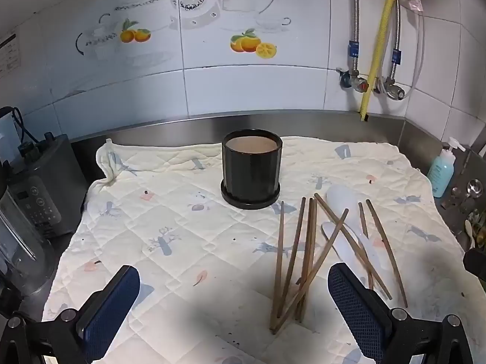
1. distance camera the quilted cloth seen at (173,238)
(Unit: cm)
35.3 centimetres
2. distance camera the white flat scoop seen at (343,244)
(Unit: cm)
31.9 centimetres
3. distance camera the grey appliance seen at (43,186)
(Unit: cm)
29.0 centimetres
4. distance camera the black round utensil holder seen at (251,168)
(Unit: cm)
35.5 centimetres
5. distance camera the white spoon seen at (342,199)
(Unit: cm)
41.3 centimetres
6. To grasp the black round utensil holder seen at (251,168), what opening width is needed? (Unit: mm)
97 millimetres
